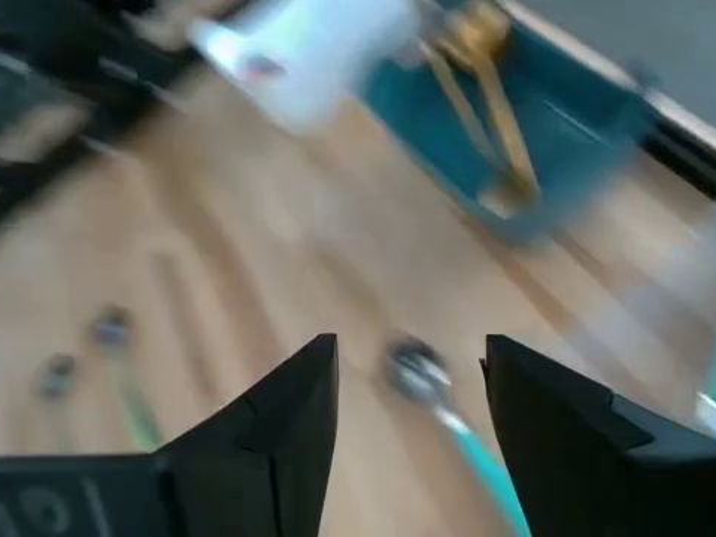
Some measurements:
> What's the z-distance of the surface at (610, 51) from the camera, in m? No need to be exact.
about 0.41 m
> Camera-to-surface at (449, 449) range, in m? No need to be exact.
about 0.33 m
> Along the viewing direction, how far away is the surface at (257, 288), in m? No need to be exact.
about 0.45 m
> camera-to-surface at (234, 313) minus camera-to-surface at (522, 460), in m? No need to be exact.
about 0.36 m
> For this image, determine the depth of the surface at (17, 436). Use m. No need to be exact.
about 0.49 m
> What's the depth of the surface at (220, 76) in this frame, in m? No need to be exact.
about 0.61 m
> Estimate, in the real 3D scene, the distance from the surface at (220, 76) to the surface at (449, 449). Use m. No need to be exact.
about 0.52 m
